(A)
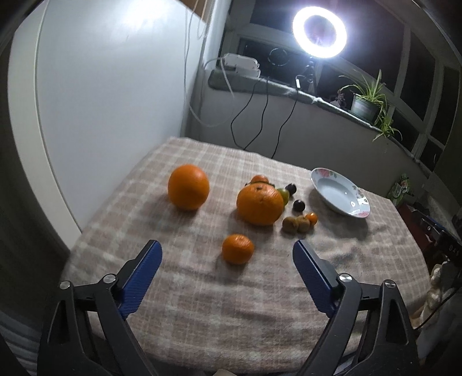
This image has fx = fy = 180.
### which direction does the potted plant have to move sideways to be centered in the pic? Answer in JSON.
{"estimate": "left"}

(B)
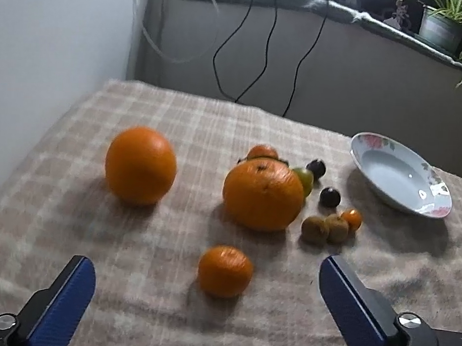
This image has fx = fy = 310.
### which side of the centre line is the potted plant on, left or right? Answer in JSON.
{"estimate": "right"}

